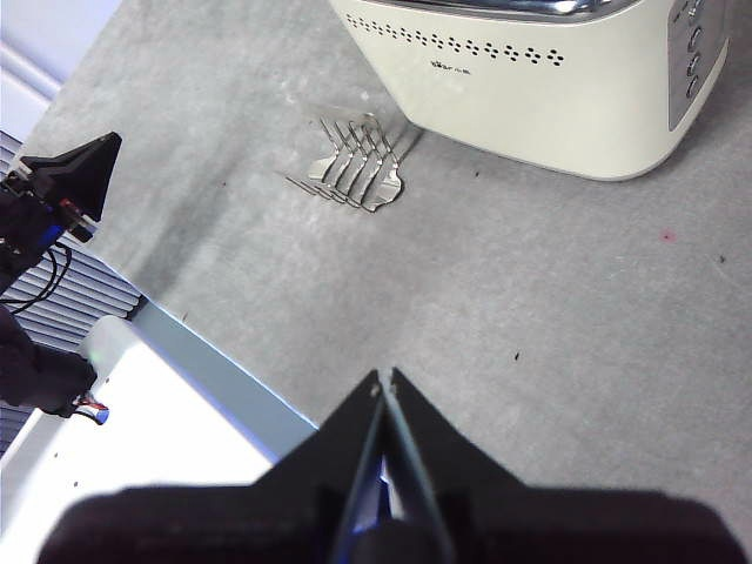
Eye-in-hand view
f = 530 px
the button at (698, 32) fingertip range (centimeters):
30.4
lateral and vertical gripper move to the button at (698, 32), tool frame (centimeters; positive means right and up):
17.8, 9.5
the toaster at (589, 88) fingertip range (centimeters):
25.7
